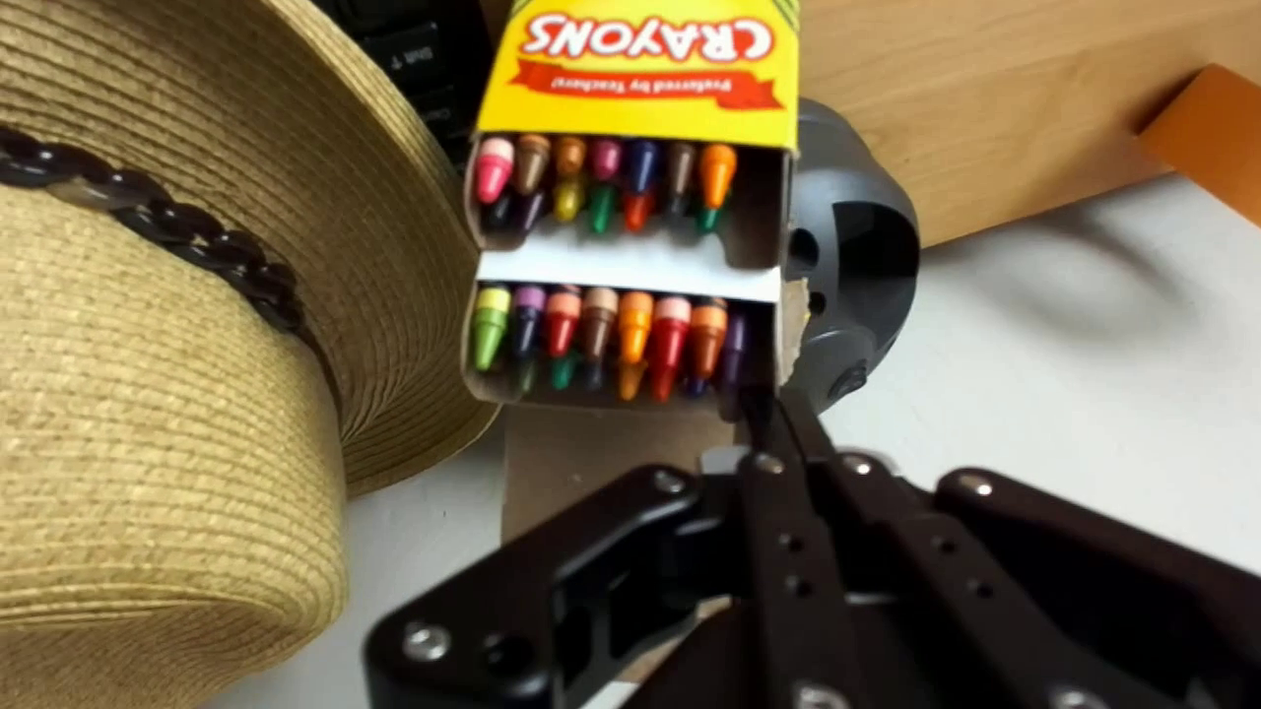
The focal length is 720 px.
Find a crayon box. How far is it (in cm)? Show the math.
Pixel: (628, 175)
Opposite edges: (463, 201), (788, 205)
Span in pixels = √((788 − 463)² + (205 − 201)²) = 325 px
Physical span ≈ 7.0 cm
Depth = focal length × physical span ÷ span in pixels = 720 × 7.0 ÷ 325 = 15.5 cm
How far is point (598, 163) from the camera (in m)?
0.150
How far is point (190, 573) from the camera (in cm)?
14.9
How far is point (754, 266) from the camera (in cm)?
15.6
